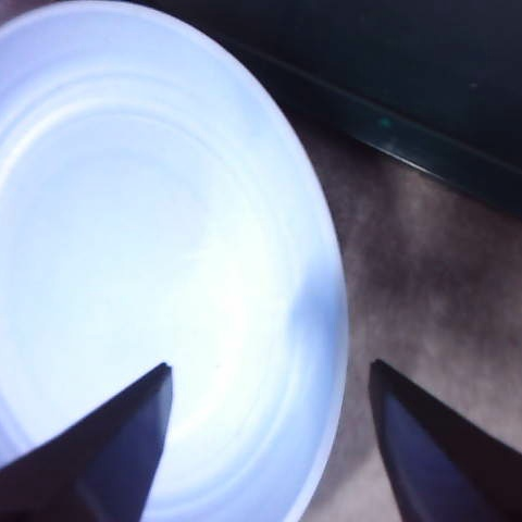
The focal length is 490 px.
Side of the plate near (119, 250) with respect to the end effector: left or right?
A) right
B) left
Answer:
B)
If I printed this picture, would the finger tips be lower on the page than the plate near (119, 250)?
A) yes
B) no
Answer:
A)
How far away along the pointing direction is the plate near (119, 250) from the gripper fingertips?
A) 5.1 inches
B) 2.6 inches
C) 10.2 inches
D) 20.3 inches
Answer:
B)
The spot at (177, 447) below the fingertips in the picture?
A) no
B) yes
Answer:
B)
